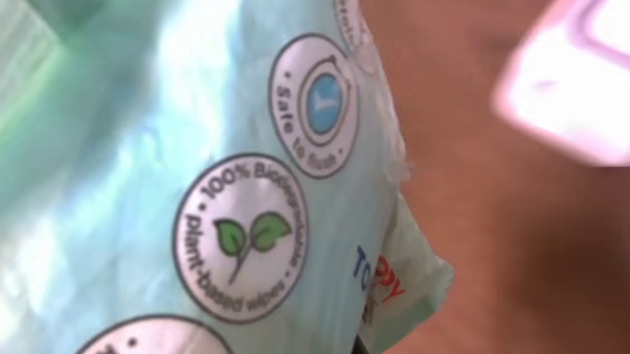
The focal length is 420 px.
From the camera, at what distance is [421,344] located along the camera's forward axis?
256 mm

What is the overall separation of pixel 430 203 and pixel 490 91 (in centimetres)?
10.5

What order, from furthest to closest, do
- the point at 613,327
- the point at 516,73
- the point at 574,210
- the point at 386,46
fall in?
the point at 386,46, the point at 516,73, the point at 574,210, the point at 613,327

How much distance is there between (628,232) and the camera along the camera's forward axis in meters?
0.27

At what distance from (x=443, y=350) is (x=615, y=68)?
190 mm

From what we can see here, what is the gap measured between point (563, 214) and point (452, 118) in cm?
10.1

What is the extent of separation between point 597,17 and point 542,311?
178mm

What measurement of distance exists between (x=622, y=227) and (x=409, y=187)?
0.13 metres

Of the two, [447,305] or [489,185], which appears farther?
[489,185]

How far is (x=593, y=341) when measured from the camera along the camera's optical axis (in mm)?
244

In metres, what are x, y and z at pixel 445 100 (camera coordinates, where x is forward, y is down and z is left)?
(0.333, -0.059, -0.101)

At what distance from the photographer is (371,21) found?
0.38 meters

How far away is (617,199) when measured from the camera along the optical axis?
0.28 metres

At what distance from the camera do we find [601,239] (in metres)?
0.27

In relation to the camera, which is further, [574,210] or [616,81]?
[574,210]

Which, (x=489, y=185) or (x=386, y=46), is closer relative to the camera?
(x=489, y=185)

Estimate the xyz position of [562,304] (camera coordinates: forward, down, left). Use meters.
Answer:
(0.255, 0.077, -0.148)

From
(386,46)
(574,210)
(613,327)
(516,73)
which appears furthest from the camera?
(386,46)

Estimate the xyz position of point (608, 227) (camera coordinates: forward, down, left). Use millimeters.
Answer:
(272, 32, -185)

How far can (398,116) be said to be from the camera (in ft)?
1.09

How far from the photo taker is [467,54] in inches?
13.75

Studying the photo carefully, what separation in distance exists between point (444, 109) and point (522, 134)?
57mm

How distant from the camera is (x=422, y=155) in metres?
0.31
